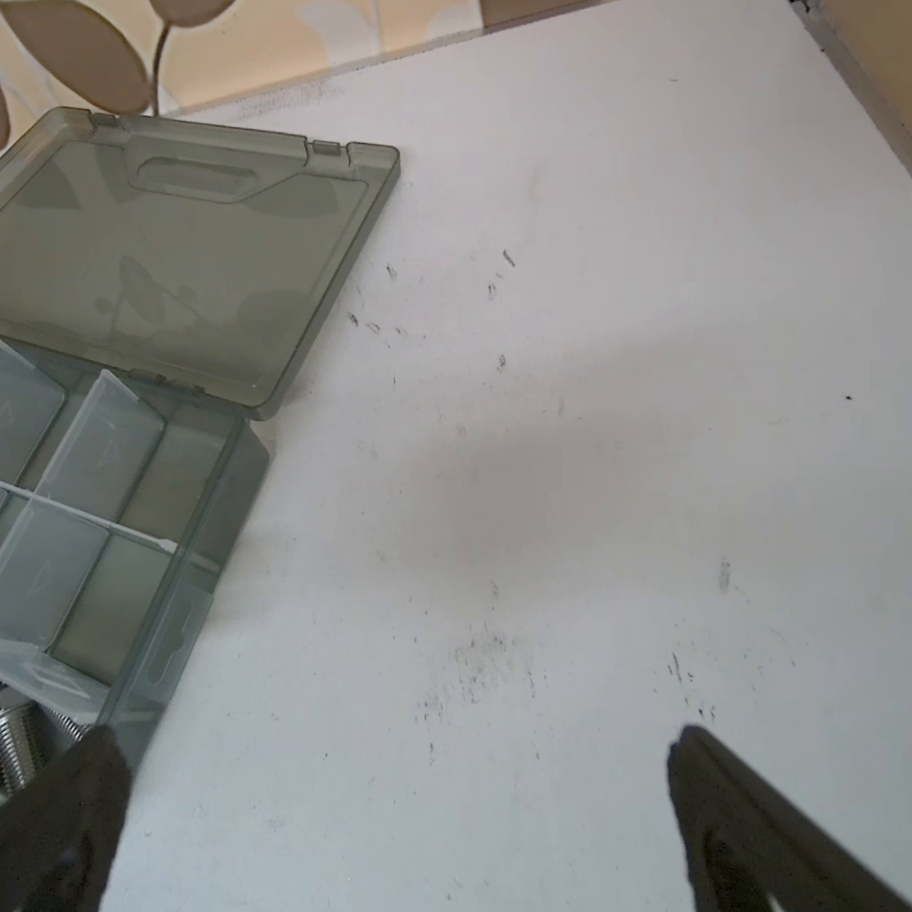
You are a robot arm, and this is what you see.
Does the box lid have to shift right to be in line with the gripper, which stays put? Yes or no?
Yes

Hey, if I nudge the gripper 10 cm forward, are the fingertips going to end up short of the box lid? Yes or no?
Yes

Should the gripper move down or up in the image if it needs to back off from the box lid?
Down

